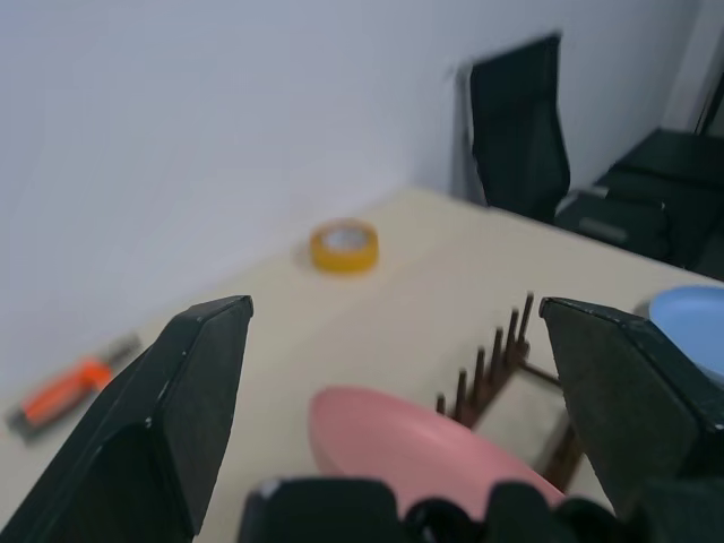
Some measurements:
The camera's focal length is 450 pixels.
Operator: What depth would a depth sensor at the camera report for point (598, 399)? A rough figure will do.
Robot: Roughly 3in
Operator: Looking at this photo, what's the depth of point (609, 479)? A rough figure will do.
Robot: Roughly 3in
Operator: How distant is point (13, 457) from point (598, 399)? A rough figure will do.
Robot: Roughly 20in
Operator: Determine whether point (689, 398) or point (74, 389) is closer to the camera.
Robot: Point (689, 398)
Operator: is the camera less than 1.4in away from point (678, 412)
True or false?
Robot: False
Operator: From the camera, how far is point (13, 457)? A rough figure will do.
Robot: Roughly 16in
